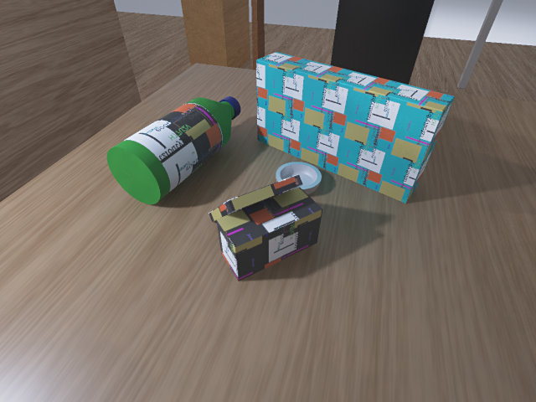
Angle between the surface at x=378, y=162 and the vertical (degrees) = 0°
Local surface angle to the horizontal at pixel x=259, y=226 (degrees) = 0°
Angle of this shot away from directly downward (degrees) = 48°
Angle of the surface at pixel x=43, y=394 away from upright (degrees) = 90°
